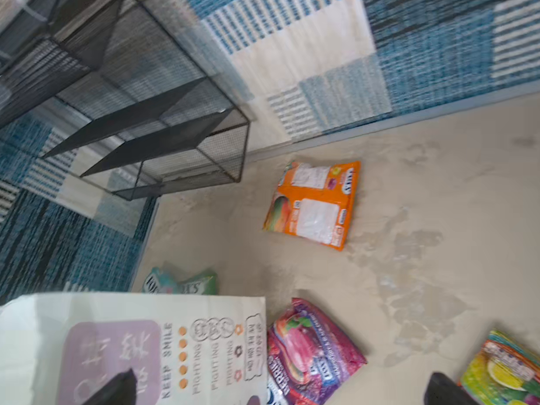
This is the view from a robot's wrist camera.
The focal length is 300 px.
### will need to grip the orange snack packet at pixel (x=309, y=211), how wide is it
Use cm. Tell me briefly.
My estimate is 13.2 centimetres.

